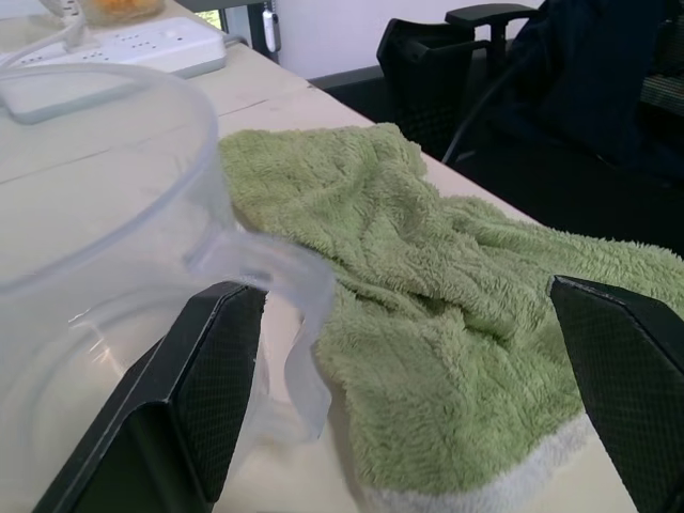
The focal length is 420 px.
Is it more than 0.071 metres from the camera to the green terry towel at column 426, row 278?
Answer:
yes
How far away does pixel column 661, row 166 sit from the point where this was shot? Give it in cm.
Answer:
Around 74 centimetres.
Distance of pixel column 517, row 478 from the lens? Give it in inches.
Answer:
I'd say 5 inches.
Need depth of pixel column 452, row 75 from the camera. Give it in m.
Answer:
Approximately 0.83 metres.
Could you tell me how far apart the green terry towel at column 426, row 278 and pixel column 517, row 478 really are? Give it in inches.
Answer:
~3 inches
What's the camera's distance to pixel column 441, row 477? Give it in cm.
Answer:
12 centimetres, roughly.
